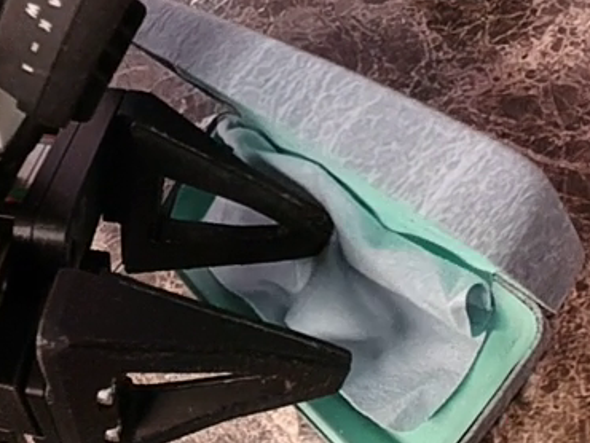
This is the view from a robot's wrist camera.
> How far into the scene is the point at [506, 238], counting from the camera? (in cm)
7.7 cm.
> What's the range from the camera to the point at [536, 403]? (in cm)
13.5 cm.
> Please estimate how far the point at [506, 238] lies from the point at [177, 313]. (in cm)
7.5 cm.
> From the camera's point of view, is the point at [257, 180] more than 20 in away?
No.
